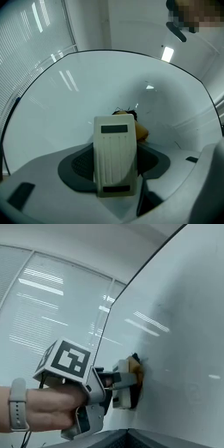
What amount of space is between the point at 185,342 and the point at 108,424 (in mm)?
330

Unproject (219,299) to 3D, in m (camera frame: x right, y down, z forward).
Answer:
(0.156, -0.062, 0.156)

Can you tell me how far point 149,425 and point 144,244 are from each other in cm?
255.8

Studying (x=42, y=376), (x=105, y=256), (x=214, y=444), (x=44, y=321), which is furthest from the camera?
(x=105, y=256)

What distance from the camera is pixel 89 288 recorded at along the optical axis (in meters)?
1.552

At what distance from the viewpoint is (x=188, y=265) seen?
26.5 centimetres

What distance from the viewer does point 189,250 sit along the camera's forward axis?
28.4cm

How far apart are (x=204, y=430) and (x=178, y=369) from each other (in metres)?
0.101

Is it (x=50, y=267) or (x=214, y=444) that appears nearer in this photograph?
(x=214, y=444)

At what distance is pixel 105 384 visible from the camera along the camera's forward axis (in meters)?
0.219

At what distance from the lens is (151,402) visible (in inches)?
8.32

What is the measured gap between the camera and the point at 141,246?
197.6cm

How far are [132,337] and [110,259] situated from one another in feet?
5.674

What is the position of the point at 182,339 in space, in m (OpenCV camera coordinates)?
(0.121, 0.003, 0.204)

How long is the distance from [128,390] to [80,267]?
1.704 meters

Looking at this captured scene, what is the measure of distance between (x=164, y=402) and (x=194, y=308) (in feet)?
0.570

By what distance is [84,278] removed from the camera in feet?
5.132

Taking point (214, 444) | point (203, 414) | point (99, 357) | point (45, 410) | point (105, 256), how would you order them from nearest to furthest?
1. point (214, 444)
2. point (203, 414)
3. point (45, 410)
4. point (99, 357)
5. point (105, 256)

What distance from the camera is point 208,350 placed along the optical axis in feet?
0.479

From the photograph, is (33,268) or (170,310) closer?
(170,310)

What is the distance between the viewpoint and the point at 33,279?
1396 millimetres

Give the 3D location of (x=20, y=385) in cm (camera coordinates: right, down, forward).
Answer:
(-13.5, 6.5, 16.2)

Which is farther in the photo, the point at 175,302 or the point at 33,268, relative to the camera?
the point at 33,268
